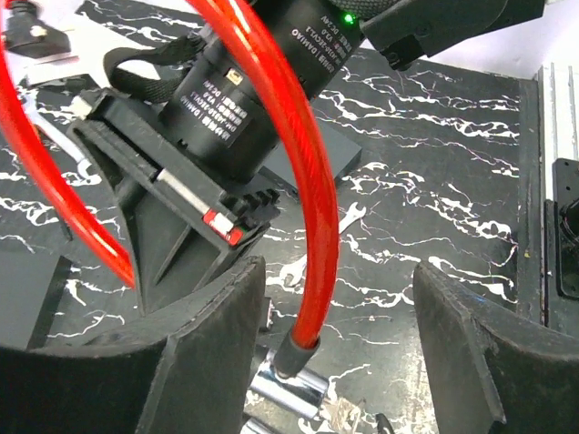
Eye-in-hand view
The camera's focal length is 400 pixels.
Relative to the TCP, is the cylinder at (215, 119) off to the right? (Y/N) -> N
Camera-to-cylinder at (215, 119) range, in m? Round it. Leave out the unit. -> 0.18
